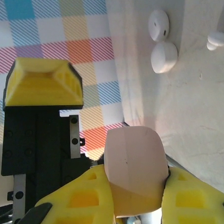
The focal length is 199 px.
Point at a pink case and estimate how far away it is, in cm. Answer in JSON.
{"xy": [135, 168], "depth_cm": 8.1}
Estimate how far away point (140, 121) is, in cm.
56.7
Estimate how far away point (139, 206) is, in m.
0.081
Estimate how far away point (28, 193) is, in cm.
16.0
